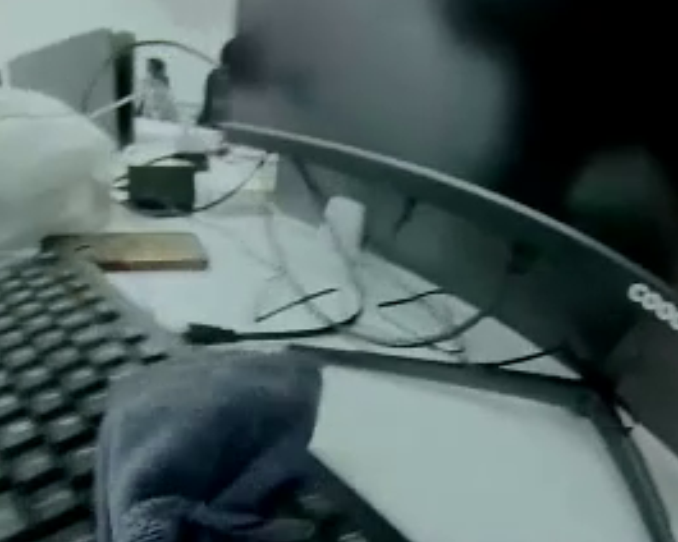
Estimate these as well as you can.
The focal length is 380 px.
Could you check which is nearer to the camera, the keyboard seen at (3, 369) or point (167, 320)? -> The keyboard seen at (3, 369)
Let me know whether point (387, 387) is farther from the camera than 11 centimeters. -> Yes
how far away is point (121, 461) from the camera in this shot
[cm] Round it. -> About 8 centimeters
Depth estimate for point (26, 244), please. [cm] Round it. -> About 27 centimeters
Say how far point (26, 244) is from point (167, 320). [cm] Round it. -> About 17 centimeters
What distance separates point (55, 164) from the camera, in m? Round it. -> About 0.28 meters
